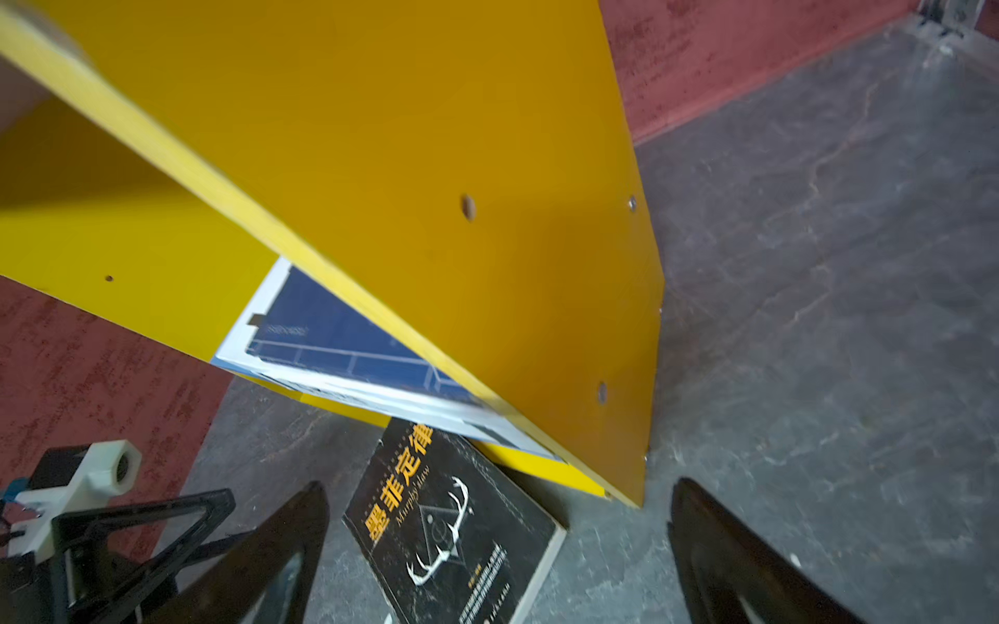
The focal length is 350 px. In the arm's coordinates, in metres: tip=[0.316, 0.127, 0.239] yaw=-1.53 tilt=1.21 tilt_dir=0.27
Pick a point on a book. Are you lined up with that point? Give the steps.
Book: pixel (459, 540)
Going straight down, the gripper lands at: (657, 566)
Offset right in the picture: about -0.152 m
Offset up in the picture: about 0.023 m
Picture right, in the arm's axes = (cos(yaw), sin(yaw)) = (cos(-1.53), sin(-1.53)) = (0.041, -0.999)
Picture up, in the arm's axes = (-sin(yaw), cos(yaw)) = (0.999, 0.041)
Move = offset right * picture right + offset up * picture up = -0.152 * (0.041, -0.999) + 0.023 * (0.999, 0.041) = (0.017, 0.153) m
New position = tip + move = (0.316, 0.127) + (0.017, 0.153) = (0.333, 0.280) m
Distance to move = sqrt(0.017^2 + 0.153^2) = 0.154 m
Lined up (within 0.02 m)? 0.154 >= 0.02, so no
